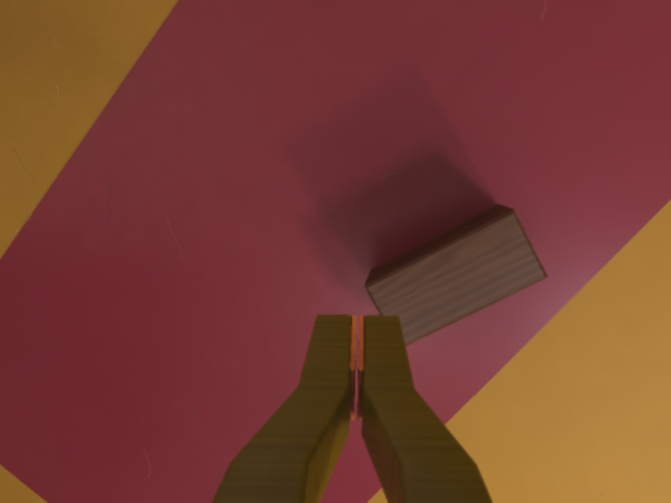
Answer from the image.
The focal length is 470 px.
The range from the camera to the block at pixel x=456, y=273 is 211 millimetres.
The range from the camera to the surface at x=42, y=206 is 287 millimetres.
From the lens, the surface at x=197, y=373 is about 289 millimetres away.
The surface at x=115, y=274 has a depth from the camera of 287 millimetres.
The picture puts the surface at x=576, y=295 at a depth of 246 millimetres.
